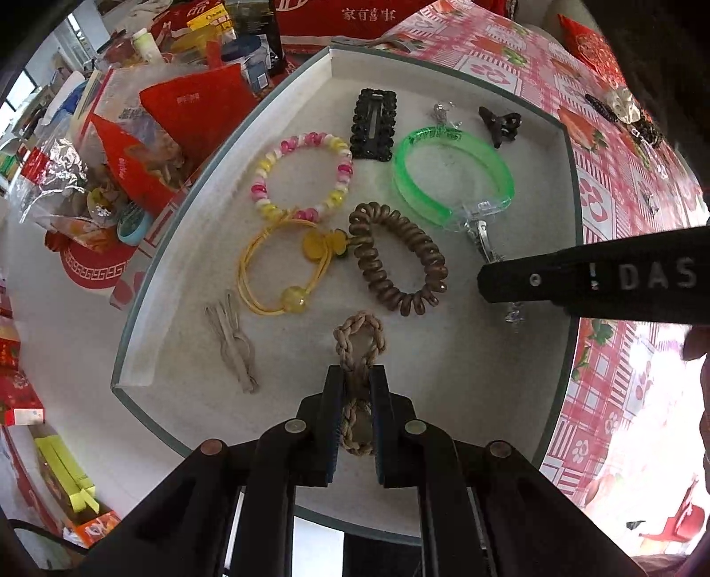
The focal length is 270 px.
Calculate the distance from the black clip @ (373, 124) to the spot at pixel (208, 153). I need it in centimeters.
30.1 cm

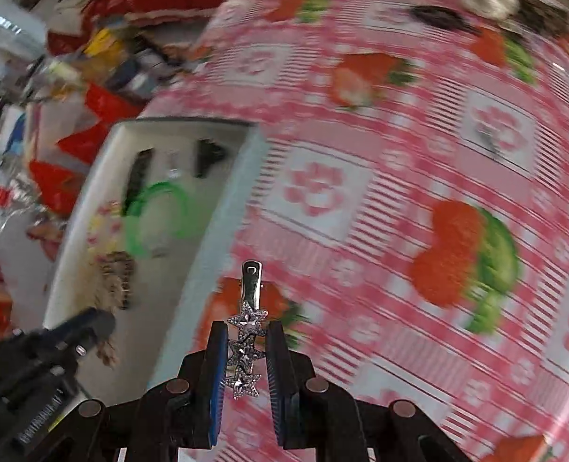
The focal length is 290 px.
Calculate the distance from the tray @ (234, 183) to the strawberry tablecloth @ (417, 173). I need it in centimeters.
13.7 cm

